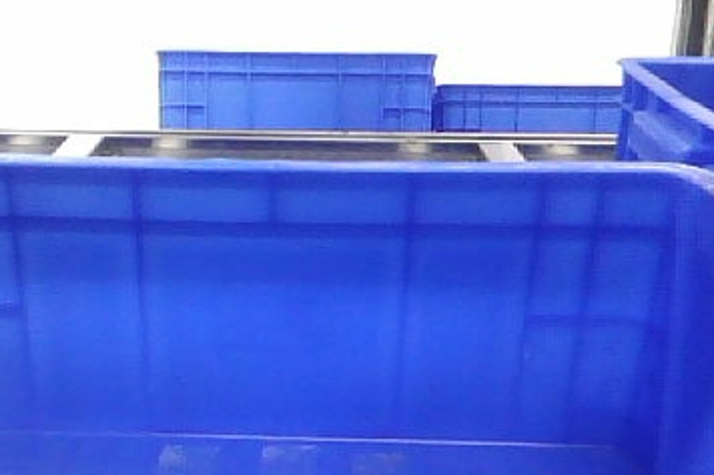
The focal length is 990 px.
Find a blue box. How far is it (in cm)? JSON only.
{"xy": [462, 105], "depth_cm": 189.1}
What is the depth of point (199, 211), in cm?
50.5
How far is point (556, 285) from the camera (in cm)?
51.5
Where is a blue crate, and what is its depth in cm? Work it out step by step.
Position in the image: (213, 89)
Edge pixels: (160, 89), (431, 93)
Size in the image = √((431 − 160)² + (93 − 89)²) = 271 px
True size ≈ 42.3 cm
Distance = focal length × true size ÷ size in the image = 990 × 42.3 ÷ 271 = 154.5 cm
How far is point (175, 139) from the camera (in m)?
1.179
